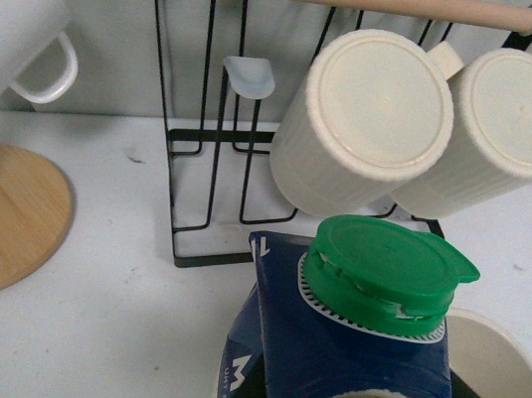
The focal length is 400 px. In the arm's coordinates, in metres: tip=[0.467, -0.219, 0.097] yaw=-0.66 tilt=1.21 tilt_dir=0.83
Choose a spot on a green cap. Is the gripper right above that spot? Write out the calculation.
Green cap: pixel (386, 268)
Spot straight below the gripper: (335, 322)
Gap right in the image ≈ -0.001 m
Gap up in the image ≈ -0.006 m (as if seen from straight overhead; perspective puts the point's pixel above the landing spot)
Image right, in the arm's axes = (cos(yaw), sin(yaw)) = (cos(-0.66), sin(-0.66)) = (0.790, -0.613)
Image up, in the arm's axes = (-sin(yaw), cos(yaw)) = (0.613, 0.790)
Move = gap right · image right + gap up · image up = -0.001 · (0.790, -0.613) + (-0.006) · (0.613, 0.790) = (-0.004, -0.004) m
Goal = tip + move = (0.467, -0.219) + (-0.004, -0.004) = (0.463, -0.223) m
Length of the move = √((-0.004)² + (-0.004)²) = 0.006 m
Lined up (within 0.02 m)? 0.006 < 0.02, so yes
